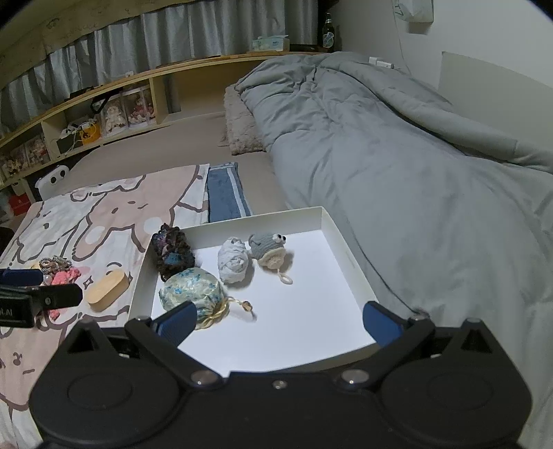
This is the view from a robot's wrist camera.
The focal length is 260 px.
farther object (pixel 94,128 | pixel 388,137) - Pixel 94,128.
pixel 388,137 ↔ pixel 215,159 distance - 560 mm.
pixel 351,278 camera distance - 364 mm.
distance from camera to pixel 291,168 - 570 mm.
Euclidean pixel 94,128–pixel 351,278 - 1455 mm.
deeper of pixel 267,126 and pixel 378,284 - Pixel 267,126.
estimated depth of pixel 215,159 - 815 mm.
